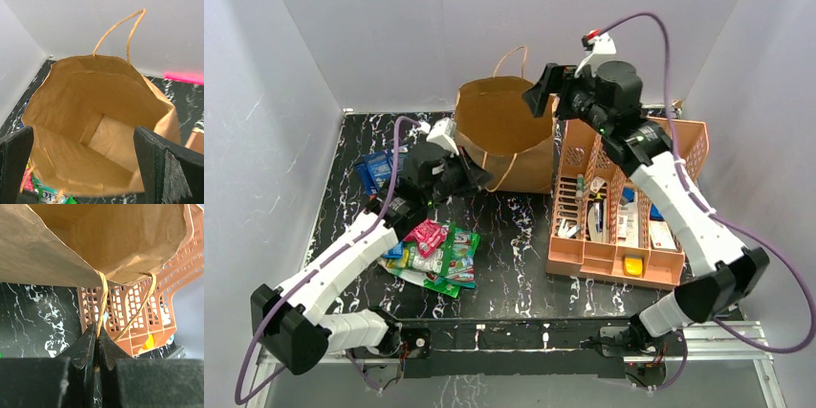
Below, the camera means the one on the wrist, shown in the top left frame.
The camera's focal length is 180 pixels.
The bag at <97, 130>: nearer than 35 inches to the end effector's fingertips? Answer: Yes.
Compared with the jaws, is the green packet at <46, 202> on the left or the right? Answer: It's left for the green packet at <46, 202>.
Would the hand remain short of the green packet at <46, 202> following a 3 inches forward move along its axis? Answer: No.
